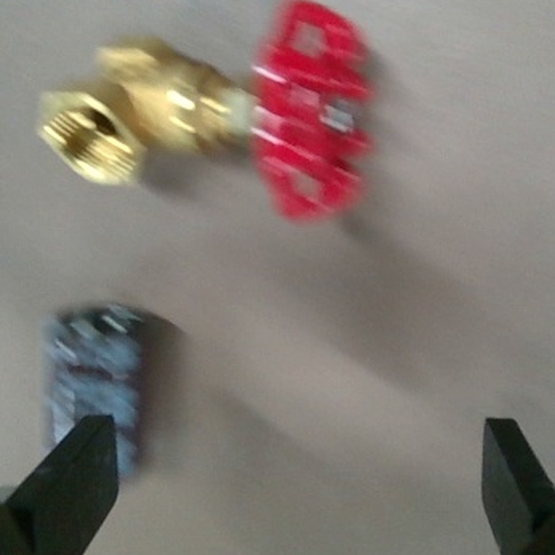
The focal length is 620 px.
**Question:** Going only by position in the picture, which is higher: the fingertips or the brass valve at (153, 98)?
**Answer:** the brass valve at (153, 98)

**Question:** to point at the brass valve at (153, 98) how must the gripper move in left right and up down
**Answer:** 0.034 m to the left; 0.092 m up

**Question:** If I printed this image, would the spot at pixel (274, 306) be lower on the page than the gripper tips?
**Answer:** no

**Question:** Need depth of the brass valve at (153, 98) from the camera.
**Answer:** 0.148 m

